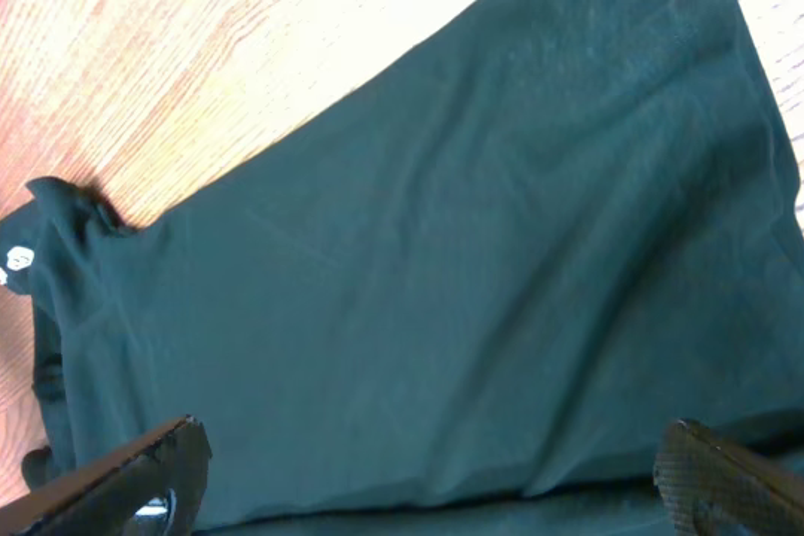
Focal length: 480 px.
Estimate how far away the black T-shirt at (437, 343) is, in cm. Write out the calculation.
Physical size ≈ 24.1 cm
Edge pixels: (379, 76), (471, 499)
Apparent size = √((471 − 379)² + (499 − 76)²) = 433 px
Distance from the camera = focal length × physical size / apparent size = 480 × 24.1 / 433 = 26.7 cm
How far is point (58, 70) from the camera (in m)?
0.35
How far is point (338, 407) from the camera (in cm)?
30.1
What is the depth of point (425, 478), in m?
0.28
